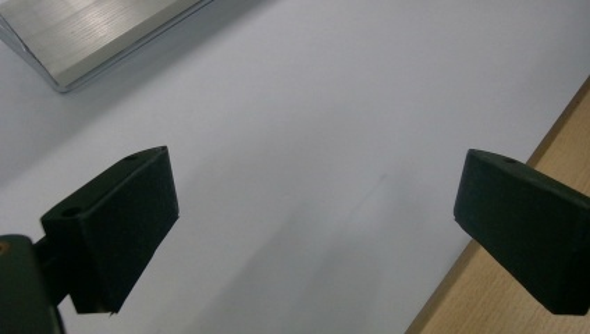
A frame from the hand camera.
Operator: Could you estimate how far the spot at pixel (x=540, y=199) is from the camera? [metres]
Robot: 0.060 metres
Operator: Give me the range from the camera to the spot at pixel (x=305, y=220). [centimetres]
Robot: 14.1 centimetres
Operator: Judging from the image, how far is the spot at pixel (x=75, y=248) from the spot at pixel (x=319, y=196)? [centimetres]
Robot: 10.2 centimetres
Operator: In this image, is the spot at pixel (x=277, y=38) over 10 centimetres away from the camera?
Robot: yes
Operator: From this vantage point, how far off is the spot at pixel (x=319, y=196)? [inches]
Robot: 5.8 inches
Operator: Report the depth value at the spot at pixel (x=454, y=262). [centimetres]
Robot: 12.4 centimetres
